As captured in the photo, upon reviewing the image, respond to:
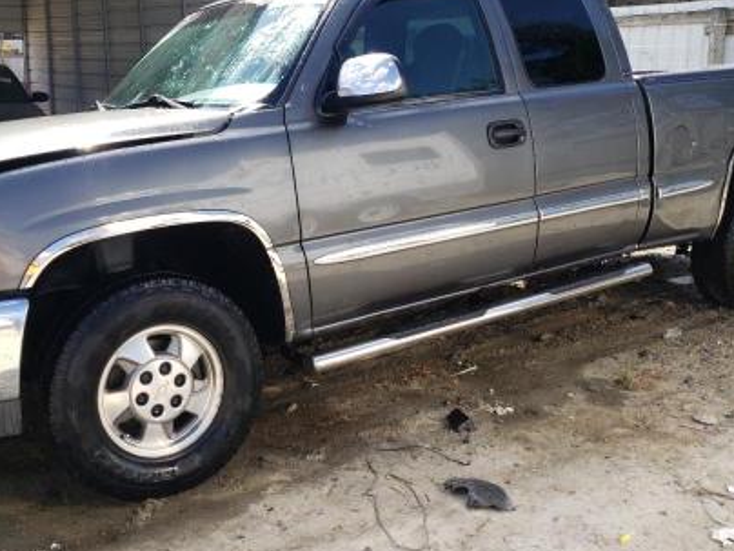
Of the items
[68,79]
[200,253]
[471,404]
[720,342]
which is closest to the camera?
[200,253]

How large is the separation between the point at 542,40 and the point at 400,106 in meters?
1.12

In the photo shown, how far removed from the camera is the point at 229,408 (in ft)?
12.3

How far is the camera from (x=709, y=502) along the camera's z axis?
3738 millimetres

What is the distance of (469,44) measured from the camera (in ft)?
14.9

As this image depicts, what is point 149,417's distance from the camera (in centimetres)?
357

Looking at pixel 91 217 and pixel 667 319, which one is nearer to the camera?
pixel 91 217

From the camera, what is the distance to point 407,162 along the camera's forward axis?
4.10 metres

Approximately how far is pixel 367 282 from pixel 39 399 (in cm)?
145

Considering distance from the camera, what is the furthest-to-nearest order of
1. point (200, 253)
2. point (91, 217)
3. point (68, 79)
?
point (68, 79) → point (200, 253) → point (91, 217)

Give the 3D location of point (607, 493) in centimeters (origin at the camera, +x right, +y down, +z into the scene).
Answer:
(96, 87, 379)

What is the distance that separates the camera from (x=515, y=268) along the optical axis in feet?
15.3

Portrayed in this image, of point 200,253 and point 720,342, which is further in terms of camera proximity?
point 720,342

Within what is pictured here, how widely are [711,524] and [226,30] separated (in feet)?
10.1

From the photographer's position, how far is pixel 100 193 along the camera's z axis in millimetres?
3322

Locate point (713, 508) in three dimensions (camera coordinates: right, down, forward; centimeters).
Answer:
(134, 90, 370)

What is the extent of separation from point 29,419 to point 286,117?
5.75ft

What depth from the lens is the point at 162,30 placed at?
15.4m

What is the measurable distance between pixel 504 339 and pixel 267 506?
240 cm

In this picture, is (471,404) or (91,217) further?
(471,404)

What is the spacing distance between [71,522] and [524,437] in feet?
6.67

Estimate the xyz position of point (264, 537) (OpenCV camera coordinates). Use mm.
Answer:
(-385, 975, 3451)

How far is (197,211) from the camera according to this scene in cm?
352
